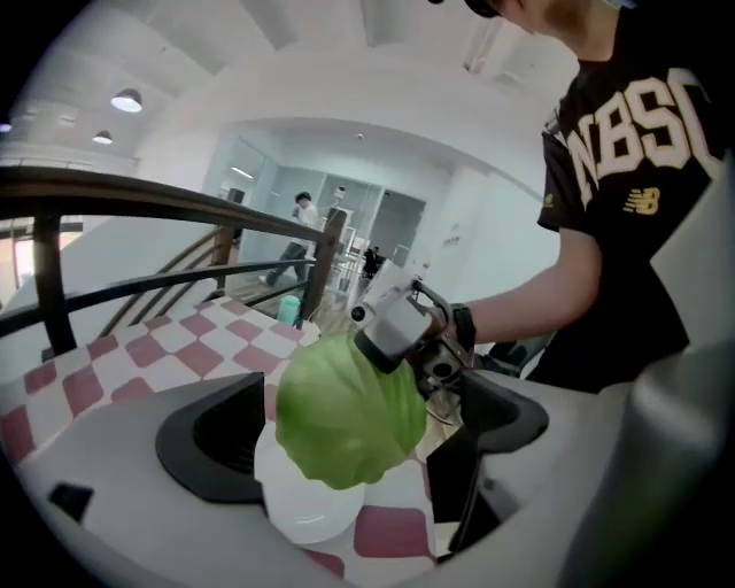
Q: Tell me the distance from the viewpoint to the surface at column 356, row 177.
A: ~309 cm
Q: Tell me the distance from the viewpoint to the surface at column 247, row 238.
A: ~335 cm
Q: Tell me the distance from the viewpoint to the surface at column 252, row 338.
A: ~37 cm
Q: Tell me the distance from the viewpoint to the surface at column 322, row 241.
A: ~136 cm
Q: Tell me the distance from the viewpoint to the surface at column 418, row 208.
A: ~329 cm
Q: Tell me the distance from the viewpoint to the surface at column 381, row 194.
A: ~321 cm
